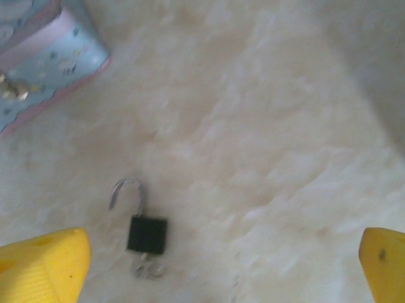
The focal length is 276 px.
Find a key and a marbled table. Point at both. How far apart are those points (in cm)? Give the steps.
Key: pixel (148, 270), depth ≈ 22.2 cm
Marbled table: pixel (293, 143), depth ≈ 22.8 cm
Gap across the image ≈ 15.8 cm
Depth gap = 22.8 − 22.2 = 0.6 cm
Straight-line distance = √(gap across the image² + depth gap²) = √(15.8² + 0.6²) = 15.8 cm
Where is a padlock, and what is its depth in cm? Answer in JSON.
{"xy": [147, 233], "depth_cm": 22.2}
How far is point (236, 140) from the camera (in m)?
0.239
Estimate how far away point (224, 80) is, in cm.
25.8
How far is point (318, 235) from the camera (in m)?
0.205
